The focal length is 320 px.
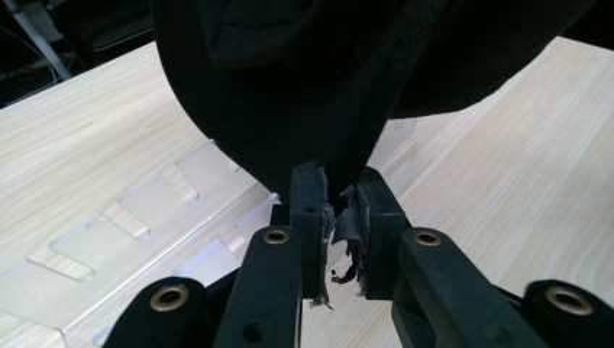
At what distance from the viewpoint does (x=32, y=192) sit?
28.4 cm

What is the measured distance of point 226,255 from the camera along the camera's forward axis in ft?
0.564

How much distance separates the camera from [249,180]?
0.255 metres

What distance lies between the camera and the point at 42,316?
0.608 ft

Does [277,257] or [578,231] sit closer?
[277,257]

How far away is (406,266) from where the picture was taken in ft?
0.231

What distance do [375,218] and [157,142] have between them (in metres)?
0.292

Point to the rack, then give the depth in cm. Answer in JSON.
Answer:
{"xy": [145, 218], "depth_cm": 20.0}

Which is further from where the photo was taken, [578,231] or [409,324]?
[578,231]

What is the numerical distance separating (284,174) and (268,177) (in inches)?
0.54

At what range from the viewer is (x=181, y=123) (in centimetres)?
32.9

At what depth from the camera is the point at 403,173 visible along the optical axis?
0.872 feet

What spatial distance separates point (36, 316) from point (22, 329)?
0.044 metres

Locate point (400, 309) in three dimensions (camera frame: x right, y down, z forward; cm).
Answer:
(2.3, 3.3, 7.7)

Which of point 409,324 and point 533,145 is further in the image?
point 533,145

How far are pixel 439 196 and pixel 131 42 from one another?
1.029 meters

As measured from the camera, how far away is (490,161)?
0.268m

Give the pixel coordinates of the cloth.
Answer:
(290,87)

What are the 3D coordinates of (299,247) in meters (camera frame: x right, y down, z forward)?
(-0.002, 0.016, 0.069)
